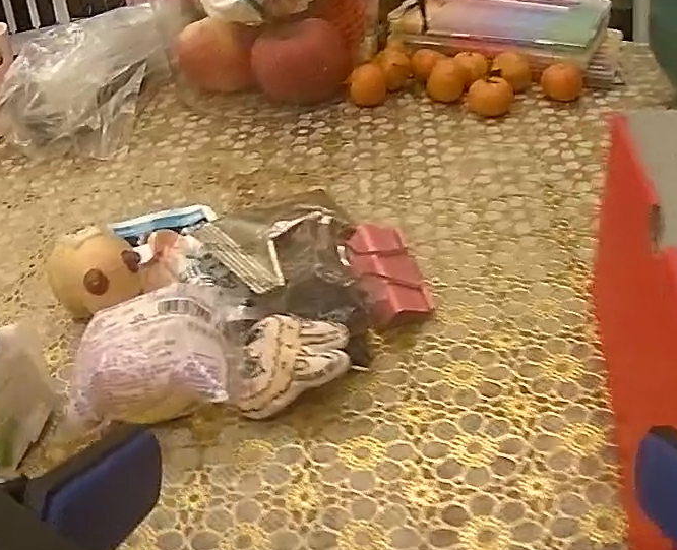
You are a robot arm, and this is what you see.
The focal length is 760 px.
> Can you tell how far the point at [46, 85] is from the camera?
22.5 inches.
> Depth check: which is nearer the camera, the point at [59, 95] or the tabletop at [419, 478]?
The tabletop at [419, 478].
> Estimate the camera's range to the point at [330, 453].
13.0 inches.
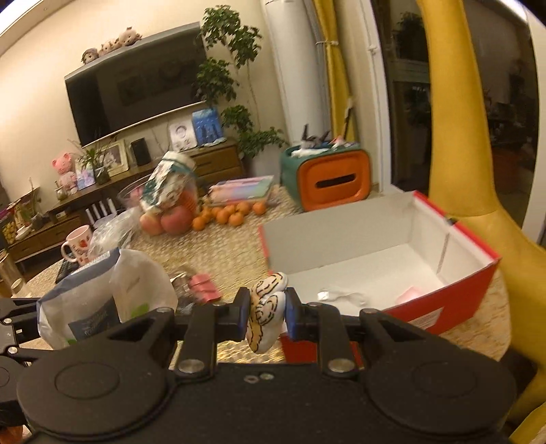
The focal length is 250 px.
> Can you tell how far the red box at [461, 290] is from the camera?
8.3 inches.
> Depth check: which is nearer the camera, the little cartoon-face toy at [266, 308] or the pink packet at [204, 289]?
The little cartoon-face toy.
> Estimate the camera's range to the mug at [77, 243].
22.3 inches.
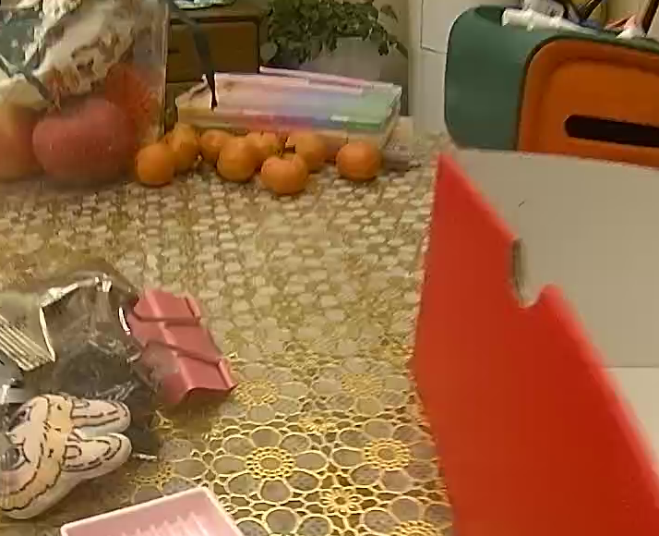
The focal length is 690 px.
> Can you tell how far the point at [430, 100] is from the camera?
68.7 inches.
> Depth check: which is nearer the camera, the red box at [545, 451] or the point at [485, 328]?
The red box at [545, 451].
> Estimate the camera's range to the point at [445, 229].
10.7 inches.
